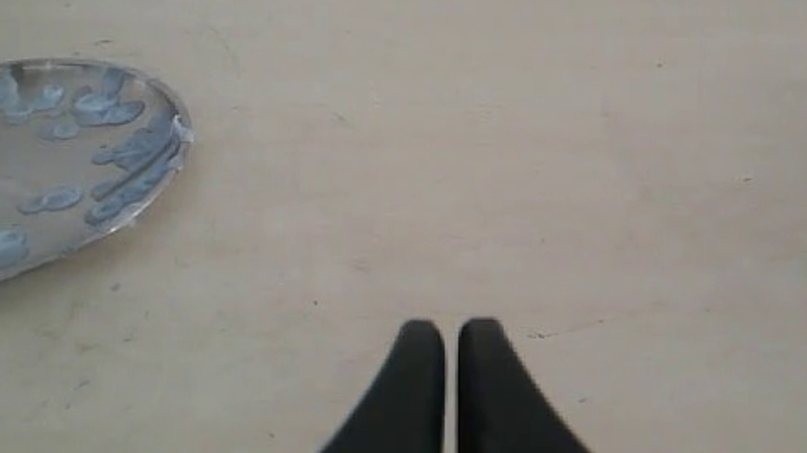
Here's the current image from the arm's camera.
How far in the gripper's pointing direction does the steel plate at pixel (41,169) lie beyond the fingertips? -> 12.3 inches
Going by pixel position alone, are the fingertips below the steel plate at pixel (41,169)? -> yes
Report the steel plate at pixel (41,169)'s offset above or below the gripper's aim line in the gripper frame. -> 3.5 inches down
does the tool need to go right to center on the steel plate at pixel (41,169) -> no
